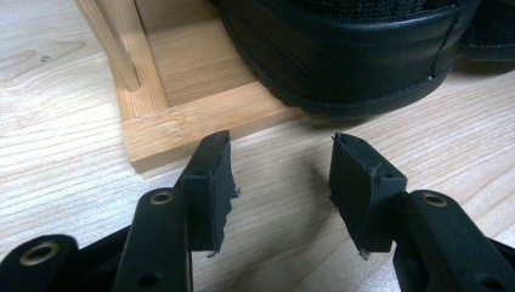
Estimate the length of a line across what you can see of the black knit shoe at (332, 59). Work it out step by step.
True size: about 8.2 cm
Edge pixels: (244, 59), (453, 59)
Size in the image = 453 - 244 = 209 px
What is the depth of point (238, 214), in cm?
10.3
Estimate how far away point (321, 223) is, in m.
0.102
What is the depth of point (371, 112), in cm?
9.9
